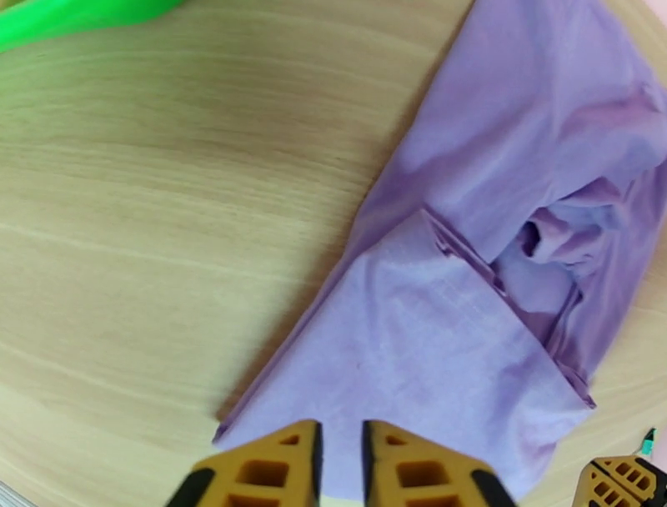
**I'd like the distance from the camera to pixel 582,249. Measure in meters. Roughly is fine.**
The depth is 0.18 meters.

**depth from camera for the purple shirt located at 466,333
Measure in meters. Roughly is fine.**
Close to 0.19 meters.

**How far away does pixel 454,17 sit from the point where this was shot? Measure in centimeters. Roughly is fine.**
Around 15 centimeters.

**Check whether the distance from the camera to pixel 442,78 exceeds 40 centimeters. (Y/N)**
N

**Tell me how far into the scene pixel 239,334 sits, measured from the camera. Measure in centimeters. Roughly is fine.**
The depth is 18 centimeters.

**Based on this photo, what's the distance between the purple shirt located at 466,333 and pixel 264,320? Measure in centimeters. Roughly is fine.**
My estimate is 11 centimeters.

